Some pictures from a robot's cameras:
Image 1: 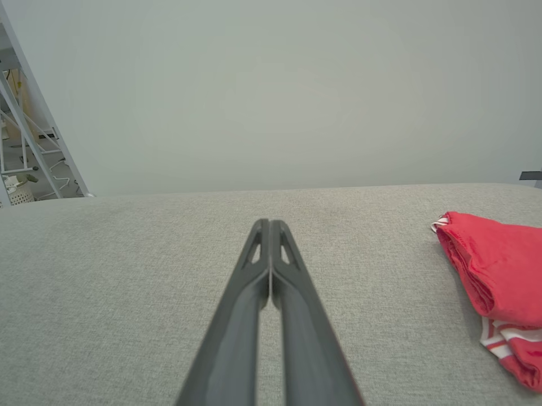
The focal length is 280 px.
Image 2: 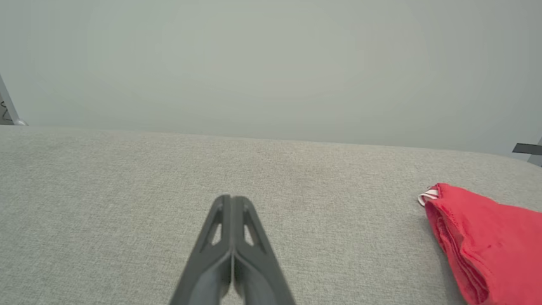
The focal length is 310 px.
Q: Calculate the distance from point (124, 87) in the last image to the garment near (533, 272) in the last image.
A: approximately 0.714 m
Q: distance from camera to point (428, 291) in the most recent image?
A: approximately 0.250 m
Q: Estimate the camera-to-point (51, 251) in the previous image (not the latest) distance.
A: approximately 0.364 m
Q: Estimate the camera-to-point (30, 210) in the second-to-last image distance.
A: approximately 0.515 m
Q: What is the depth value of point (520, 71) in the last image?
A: approximately 0.591 m
